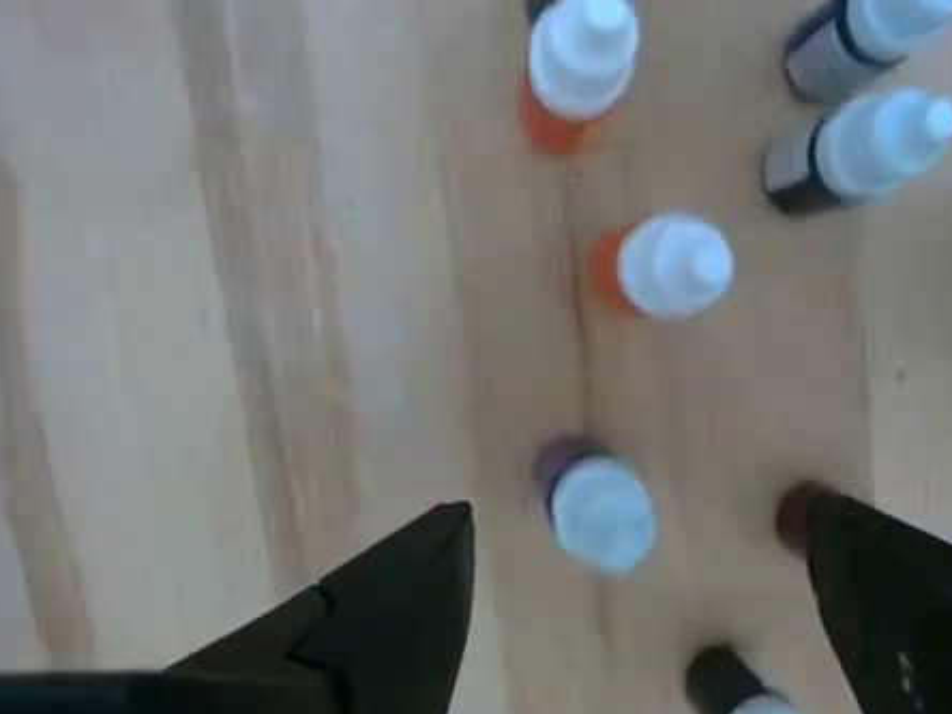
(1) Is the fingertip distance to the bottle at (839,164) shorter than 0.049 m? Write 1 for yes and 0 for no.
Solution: 0
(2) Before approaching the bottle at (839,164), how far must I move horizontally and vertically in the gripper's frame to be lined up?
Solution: right by 0.038 m, up by 0.052 m
